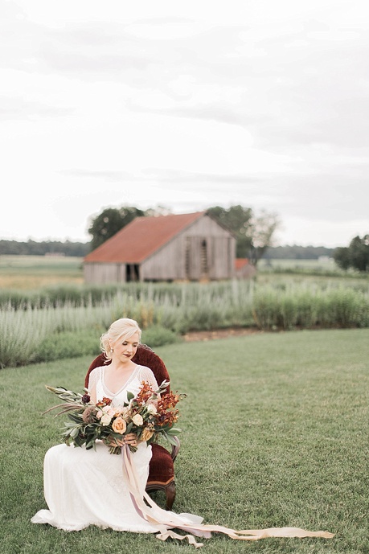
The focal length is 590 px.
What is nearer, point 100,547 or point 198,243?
point 100,547

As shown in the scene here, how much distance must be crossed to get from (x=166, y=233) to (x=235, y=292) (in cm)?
1400

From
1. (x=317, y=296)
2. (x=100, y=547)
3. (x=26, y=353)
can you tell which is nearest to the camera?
(x=100, y=547)

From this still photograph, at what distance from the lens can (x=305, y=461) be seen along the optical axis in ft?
17.6

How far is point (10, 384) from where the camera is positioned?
8.57 meters

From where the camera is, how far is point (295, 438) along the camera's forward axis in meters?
6.07

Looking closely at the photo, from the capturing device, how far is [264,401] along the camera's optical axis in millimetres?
7690

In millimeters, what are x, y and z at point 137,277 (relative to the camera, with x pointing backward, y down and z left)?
(-30398, 43, 2384)

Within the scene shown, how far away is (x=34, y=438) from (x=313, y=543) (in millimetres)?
3322

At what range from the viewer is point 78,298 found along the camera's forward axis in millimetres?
16089

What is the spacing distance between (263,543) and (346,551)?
524 mm

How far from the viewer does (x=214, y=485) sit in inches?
192

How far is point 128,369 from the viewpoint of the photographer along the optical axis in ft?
14.2

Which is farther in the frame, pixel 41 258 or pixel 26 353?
pixel 41 258

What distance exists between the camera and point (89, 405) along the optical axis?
13.5 feet

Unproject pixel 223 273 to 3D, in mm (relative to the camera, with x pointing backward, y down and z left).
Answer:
(-33423, -178, -2167)

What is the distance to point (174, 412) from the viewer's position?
423cm

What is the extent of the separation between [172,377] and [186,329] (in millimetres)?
6240

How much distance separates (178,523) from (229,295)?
47.5 feet

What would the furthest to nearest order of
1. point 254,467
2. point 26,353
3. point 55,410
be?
1. point 26,353
2. point 55,410
3. point 254,467

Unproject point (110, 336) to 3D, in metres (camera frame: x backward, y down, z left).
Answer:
(-4.20, 0.42, 0.52)

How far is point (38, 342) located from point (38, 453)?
534 centimetres

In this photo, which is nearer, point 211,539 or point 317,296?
point 211,539
